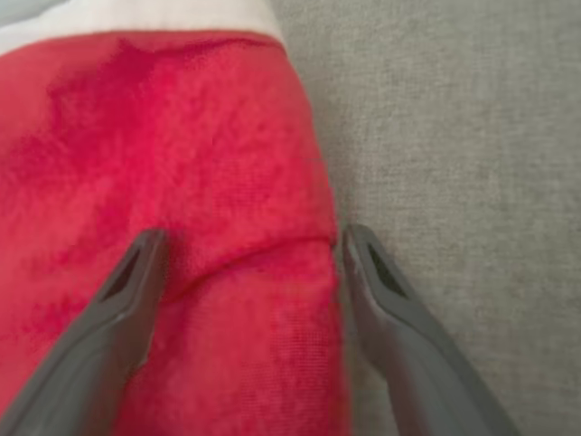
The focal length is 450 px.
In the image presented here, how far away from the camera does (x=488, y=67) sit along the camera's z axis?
13.9cm

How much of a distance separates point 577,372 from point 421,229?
49 mm

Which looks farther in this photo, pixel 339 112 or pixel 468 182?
pixel 339 112

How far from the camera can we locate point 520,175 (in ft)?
0.39

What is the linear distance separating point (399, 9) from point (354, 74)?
0.109 feet

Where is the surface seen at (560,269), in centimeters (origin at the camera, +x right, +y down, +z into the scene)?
(6.2, 1.2, 10.4)

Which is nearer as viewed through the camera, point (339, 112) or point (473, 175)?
point (473, 175)

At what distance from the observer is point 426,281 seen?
4.51 inches

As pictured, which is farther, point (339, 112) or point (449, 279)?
point (339, 112)

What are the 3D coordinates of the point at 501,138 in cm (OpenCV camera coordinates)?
(5.9, -2.2, 12.5)

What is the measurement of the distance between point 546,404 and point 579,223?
4.3 centimetres

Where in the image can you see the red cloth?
(70, 231)

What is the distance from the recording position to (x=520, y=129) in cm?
12.4

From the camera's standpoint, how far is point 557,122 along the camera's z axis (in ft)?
0.40

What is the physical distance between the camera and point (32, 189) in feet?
0.46

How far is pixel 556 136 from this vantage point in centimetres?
11.9

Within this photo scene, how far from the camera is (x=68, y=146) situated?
136 millimetres

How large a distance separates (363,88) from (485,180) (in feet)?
0.19
